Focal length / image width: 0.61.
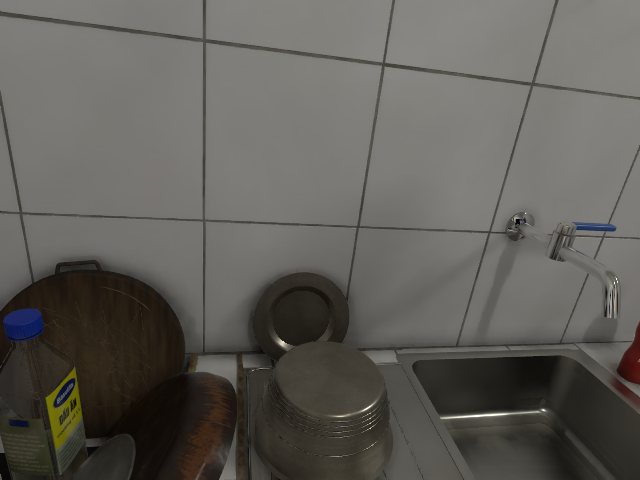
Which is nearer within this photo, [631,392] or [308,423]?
[308,423]

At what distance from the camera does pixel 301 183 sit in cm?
62.1

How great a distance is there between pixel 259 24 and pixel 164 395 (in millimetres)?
510

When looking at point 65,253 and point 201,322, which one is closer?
point 65,253

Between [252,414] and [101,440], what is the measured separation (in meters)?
0.266

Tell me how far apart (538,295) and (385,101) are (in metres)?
0.512

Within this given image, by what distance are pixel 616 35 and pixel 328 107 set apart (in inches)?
18.52

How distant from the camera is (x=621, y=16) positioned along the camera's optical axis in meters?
0.612

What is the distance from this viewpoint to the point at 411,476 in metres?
0.525

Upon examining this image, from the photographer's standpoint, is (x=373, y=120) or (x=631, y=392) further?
(x=631, y=392)

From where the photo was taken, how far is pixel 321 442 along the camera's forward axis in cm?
48.0

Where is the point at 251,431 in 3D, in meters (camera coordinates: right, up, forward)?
(-0.096, -0.269, 0.559)

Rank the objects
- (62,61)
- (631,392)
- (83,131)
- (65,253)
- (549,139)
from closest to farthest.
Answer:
(62,61)
(83,131)
(65,253)
(549,139)
(631,392)

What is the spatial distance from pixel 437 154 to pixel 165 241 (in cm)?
45.4

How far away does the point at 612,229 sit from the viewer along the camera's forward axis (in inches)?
24.91

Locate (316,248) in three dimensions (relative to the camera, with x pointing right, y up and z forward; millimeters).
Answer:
(-6, -14, 670)

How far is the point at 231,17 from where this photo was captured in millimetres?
518

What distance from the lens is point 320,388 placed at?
517mm

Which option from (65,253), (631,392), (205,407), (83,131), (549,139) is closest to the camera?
(205,407)

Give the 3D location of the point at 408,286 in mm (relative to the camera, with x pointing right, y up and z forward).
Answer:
(164, -86, 735)

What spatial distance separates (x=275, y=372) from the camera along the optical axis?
0.540 meters

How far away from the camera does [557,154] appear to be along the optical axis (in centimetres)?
68.5

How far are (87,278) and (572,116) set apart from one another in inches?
32.05
